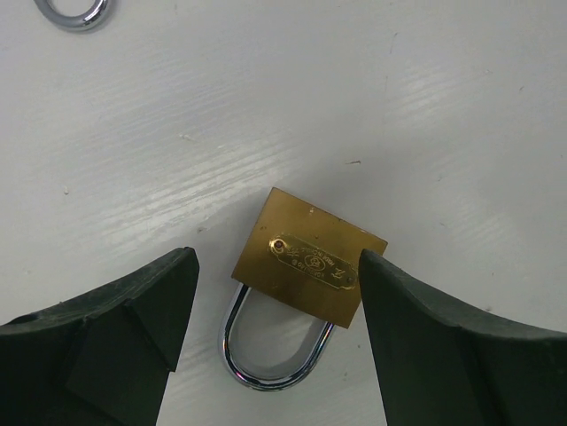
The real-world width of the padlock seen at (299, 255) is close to 2.6 inches.
